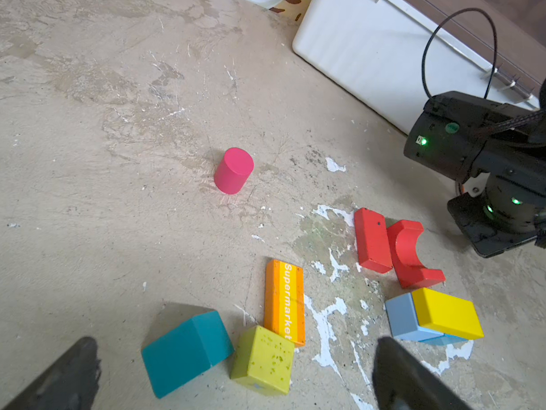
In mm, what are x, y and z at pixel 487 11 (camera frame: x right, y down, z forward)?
(253, -217, 381)

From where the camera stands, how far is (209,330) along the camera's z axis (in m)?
0.198

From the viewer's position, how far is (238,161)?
10.60 inches

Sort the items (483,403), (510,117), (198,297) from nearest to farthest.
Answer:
1. (198,297)
2. (510,117)
3. (483,403)

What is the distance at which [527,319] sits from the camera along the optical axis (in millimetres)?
408

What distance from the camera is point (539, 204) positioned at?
0.266m

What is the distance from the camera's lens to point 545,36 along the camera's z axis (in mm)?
376

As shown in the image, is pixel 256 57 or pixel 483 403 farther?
pixel 256 57

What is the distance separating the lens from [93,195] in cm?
22.1

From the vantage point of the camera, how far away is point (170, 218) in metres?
0.243

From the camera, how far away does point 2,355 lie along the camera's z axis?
0.511ft

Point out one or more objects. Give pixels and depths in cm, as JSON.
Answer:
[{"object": "pale blue block", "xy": [402, 315], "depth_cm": 29.2}, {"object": "yellow wooden brick", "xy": [447, 313], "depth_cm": 28.0}, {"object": "teal roof-shaped block", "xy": [185, 354], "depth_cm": 18.4}]

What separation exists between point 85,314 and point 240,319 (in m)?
0.108

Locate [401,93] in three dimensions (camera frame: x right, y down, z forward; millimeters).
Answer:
(183, -154, 457)

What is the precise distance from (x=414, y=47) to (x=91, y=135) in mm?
407

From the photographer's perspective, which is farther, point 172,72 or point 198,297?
point 172,72

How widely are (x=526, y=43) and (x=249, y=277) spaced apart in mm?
417

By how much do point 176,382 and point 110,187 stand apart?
0.470ft
